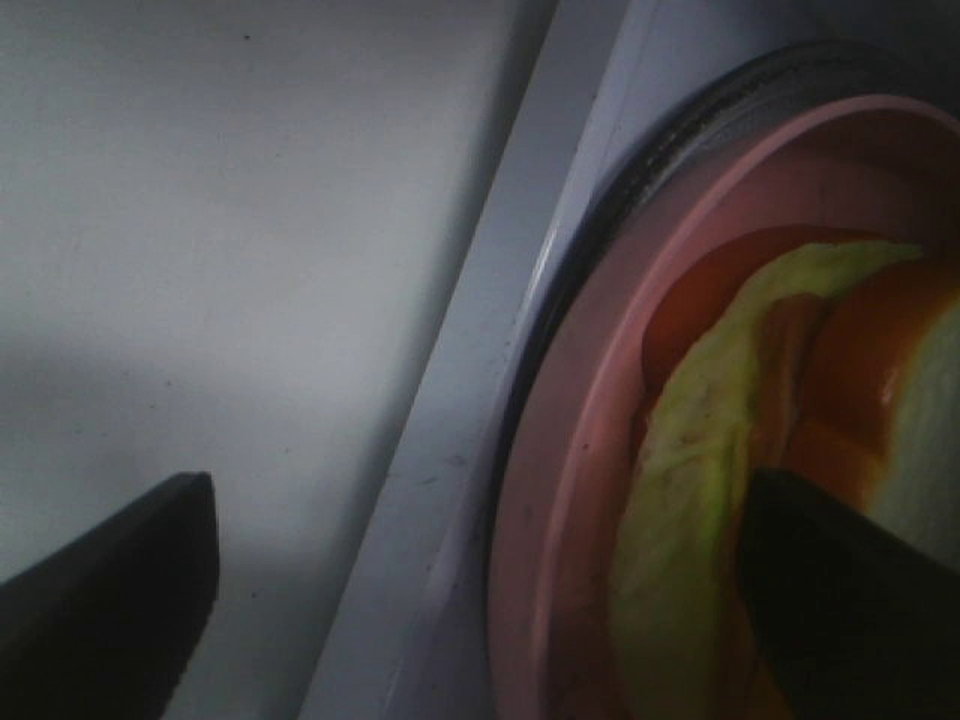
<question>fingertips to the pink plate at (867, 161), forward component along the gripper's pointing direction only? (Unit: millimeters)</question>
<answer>122mm</answer>
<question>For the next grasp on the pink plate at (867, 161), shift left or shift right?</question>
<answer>right</answer>
